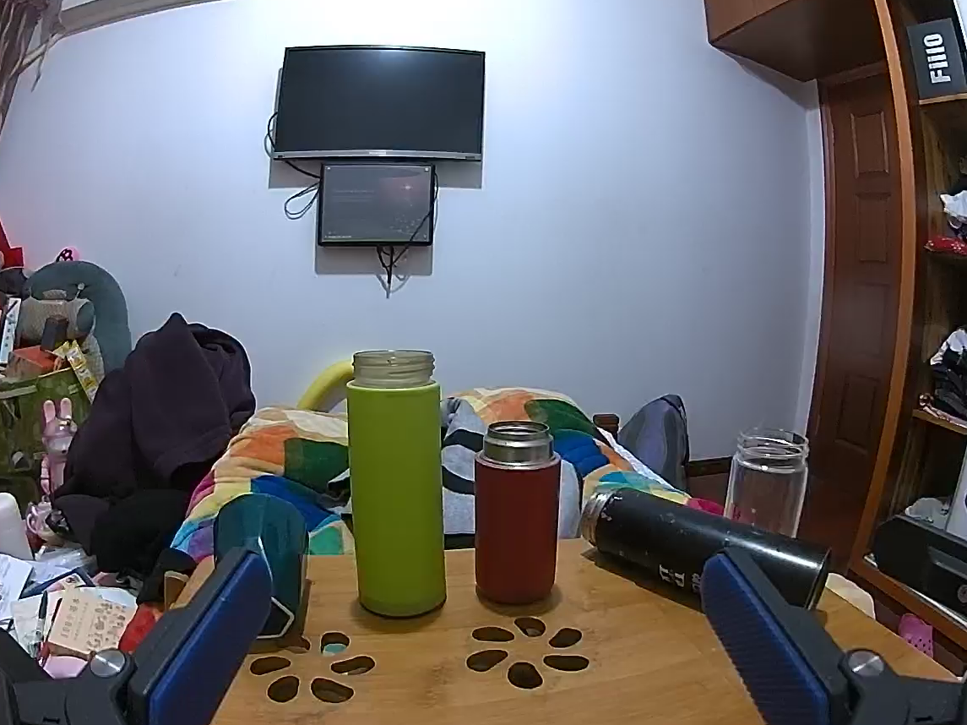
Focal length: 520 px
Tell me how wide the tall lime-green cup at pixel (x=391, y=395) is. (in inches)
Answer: About 2.4 in.
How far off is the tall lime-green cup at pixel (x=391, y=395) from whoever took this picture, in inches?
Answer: About 12.6 in.
